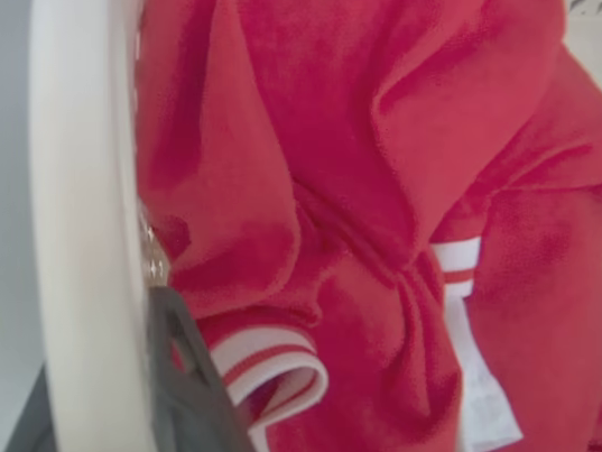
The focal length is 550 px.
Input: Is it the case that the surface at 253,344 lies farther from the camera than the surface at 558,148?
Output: No.
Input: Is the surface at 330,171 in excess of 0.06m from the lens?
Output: Yes.
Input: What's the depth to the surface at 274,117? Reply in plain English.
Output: In this image, the depth of the surface at 274,117 is roughly 0.134m.
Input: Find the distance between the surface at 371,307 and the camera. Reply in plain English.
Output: The range from the camera to the surface at 371,307 is 0.147m.
